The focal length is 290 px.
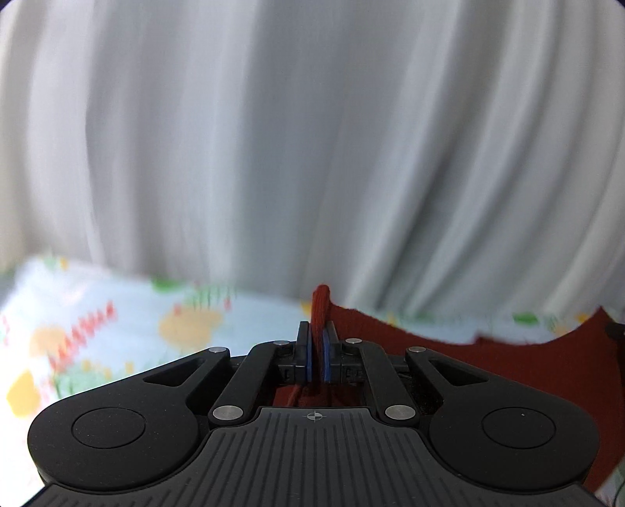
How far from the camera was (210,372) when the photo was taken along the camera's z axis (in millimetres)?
77

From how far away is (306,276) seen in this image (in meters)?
0.397

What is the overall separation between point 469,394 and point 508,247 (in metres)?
0.447

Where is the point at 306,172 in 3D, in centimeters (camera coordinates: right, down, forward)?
(-0.6, -9.6, 32.4)

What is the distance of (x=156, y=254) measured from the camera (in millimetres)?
370

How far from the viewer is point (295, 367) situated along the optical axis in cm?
9.4

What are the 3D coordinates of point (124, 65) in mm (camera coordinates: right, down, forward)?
(-218, -222, 228)

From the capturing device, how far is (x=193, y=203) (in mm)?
332

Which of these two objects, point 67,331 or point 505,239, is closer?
point 67,331

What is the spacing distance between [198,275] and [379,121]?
302mm

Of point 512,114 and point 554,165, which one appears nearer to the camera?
point 512,114

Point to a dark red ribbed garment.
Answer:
(489, 366)

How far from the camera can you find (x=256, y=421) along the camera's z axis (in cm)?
5.7

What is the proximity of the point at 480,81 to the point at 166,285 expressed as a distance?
19.19 inches

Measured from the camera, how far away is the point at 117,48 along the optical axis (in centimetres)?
21.3

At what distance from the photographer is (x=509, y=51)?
23.8cm

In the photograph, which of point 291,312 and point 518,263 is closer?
point 291,312

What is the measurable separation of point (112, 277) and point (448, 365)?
1.362ft
